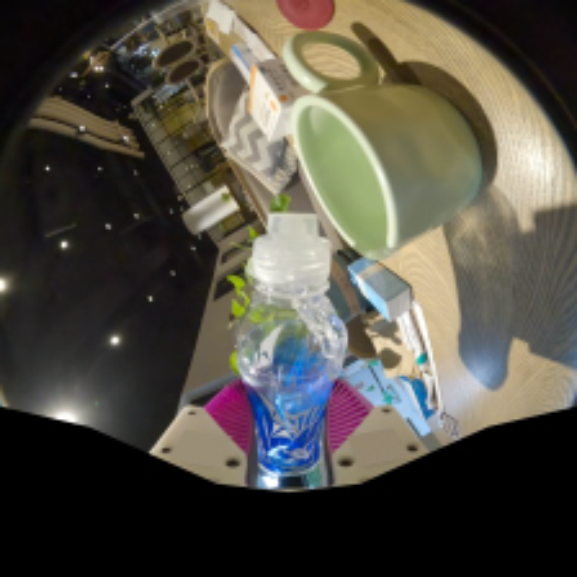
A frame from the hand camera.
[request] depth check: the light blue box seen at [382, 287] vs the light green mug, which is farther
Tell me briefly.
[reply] The light blue box is the farther one.
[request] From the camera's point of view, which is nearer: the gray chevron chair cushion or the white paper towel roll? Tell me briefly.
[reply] The closer one is the gray chevron chair cushion.
